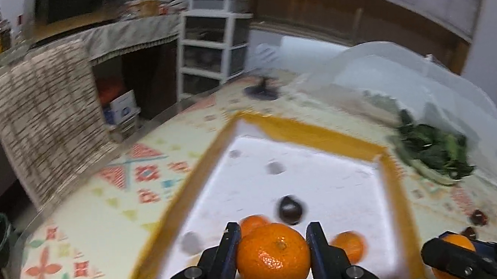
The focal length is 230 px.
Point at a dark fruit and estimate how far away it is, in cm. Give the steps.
Position in the image: (289, 208)
Endpoints: (277, 206), (302, 215)
Size in the image = √((302 - 277)² + (215 - 206)²) = 27 px
True size ≈ 2.6 cm
Distance = focal length · true size / size in the image = 230 · 2.6 / 27 = 22.1 cm
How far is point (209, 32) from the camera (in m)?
1.214
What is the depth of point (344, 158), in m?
0.338
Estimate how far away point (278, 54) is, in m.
0.447
